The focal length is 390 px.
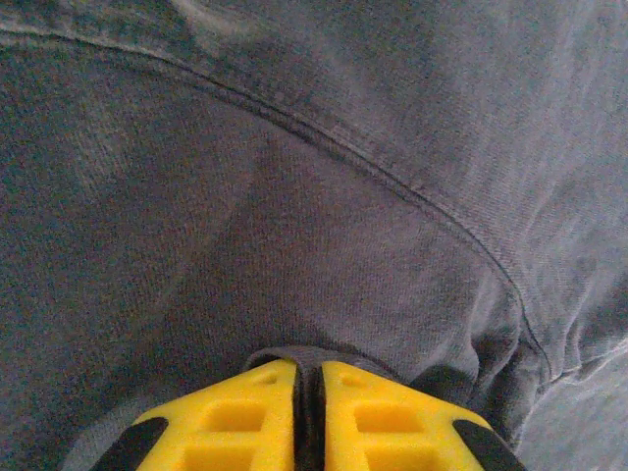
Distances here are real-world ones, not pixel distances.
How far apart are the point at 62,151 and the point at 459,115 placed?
0.09 metres

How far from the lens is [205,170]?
0.08m

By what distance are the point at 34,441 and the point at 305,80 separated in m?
0.09

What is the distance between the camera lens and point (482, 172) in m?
0.10

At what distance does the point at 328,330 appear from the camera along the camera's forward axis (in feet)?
0.32

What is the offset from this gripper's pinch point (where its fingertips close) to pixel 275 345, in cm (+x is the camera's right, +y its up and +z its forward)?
(-0.9, 0.8, 0.1)

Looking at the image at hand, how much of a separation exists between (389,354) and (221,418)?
0.05m

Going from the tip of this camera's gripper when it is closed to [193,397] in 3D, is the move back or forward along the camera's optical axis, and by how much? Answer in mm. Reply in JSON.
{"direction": "back", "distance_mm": 23}

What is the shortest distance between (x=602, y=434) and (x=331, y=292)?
24.0 centimetres

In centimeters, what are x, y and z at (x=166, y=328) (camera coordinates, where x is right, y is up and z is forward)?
(-3.1, -2.0, 8.5)

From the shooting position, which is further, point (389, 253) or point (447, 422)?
point (389, 253)

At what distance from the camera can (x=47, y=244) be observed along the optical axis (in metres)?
0.07

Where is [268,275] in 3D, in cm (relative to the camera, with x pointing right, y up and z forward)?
(-0.9, -0.8, 9.0)

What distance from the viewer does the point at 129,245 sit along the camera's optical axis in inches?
2.99

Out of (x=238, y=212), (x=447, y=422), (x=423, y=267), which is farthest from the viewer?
(x=423, y=267)

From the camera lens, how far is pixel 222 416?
0.07m

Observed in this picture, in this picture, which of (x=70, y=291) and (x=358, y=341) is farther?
(x=358, y=341)

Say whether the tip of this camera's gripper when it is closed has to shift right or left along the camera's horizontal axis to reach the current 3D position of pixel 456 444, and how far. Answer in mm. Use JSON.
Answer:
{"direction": "right", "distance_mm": 22}

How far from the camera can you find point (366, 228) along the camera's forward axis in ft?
0.32

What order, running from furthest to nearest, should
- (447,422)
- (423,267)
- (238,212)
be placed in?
(423,267) → (238,212) → (447,422)

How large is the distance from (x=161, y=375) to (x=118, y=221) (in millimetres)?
37

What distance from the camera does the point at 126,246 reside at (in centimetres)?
7.6

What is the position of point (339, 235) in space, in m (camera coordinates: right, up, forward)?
(0.008, 0.001, 0.095)

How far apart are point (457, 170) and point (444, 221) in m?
0.01

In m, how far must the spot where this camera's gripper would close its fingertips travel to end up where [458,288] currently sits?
0.05

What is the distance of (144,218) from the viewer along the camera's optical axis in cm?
7.6
